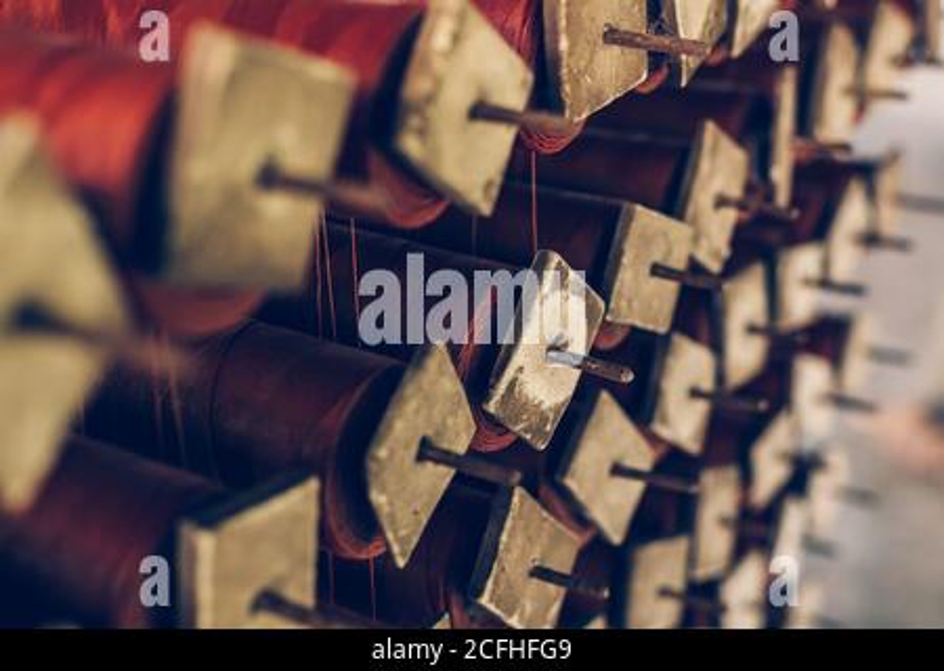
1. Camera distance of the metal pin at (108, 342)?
Approximately 467 millimeters.
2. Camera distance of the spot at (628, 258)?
Approximately 728 millimeters.
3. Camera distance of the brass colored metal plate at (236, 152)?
Approximately 488 millimeters.
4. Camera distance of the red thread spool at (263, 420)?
Approximately 655 millimeters.
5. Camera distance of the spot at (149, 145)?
Approximately 498 millimeters.
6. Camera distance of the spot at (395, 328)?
Approximately 709 millimeters.
